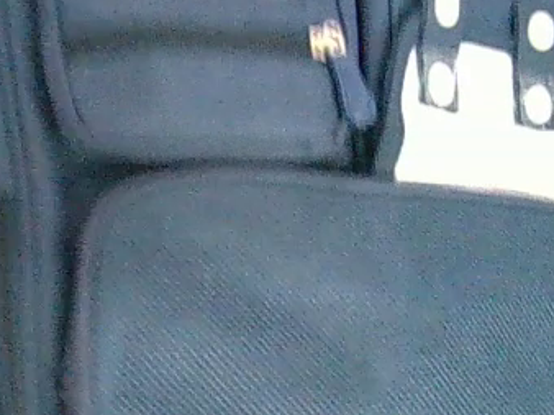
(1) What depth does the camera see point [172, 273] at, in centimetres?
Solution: 21.0 centimetres
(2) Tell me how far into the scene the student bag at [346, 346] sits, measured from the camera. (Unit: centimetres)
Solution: 22.8 centimetres
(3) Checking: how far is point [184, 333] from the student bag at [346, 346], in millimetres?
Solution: 59 millimetres
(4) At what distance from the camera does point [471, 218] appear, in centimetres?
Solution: 26.7 centimetres
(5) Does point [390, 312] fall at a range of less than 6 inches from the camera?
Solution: no
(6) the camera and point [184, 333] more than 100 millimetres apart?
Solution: yes
